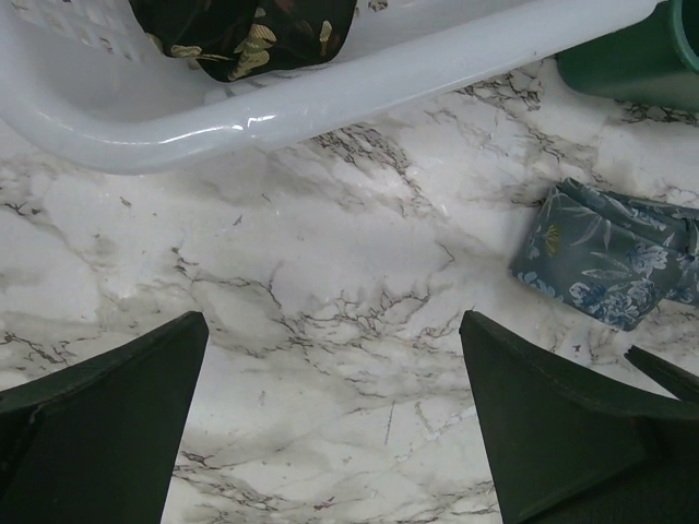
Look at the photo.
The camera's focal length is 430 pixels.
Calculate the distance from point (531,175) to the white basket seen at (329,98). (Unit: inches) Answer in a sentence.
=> Taking depth into account, point (531,175) and the white basket seen at (329,98) are 7 in apart.
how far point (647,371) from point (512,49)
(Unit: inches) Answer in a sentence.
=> Point (647,371) and point (512,49) are 7 in apart.
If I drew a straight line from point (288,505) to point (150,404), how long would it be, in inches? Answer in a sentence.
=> As the crow flies, point (288,505) to point (150,404) is 8 in.
